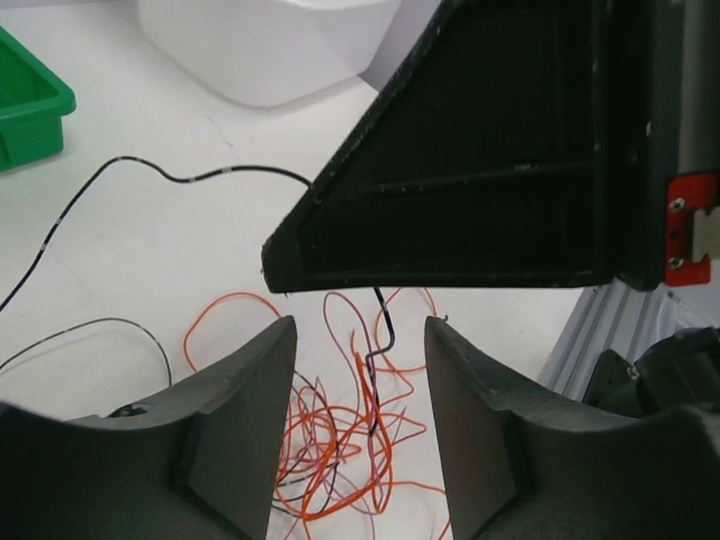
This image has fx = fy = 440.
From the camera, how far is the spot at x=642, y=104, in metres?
0.075 m.
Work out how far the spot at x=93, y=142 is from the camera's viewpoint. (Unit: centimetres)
42.2 cm.
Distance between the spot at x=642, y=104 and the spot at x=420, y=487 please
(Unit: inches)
12.7 in.
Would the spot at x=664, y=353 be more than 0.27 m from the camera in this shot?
Yes.
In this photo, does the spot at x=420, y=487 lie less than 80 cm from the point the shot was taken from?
Yes.
